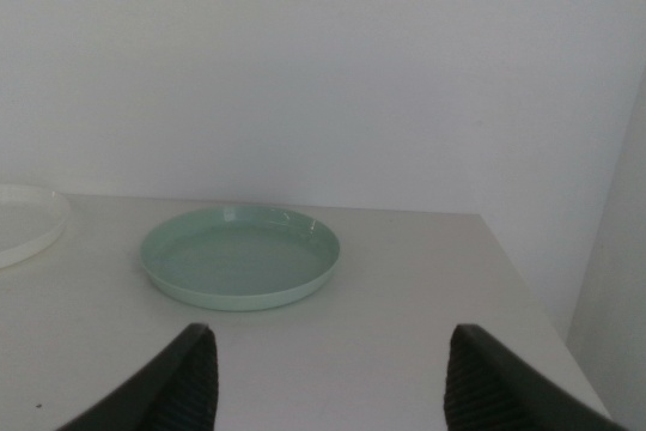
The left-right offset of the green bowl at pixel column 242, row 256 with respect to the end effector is 70 mm to the left.
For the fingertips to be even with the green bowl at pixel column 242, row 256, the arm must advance 385 mm.
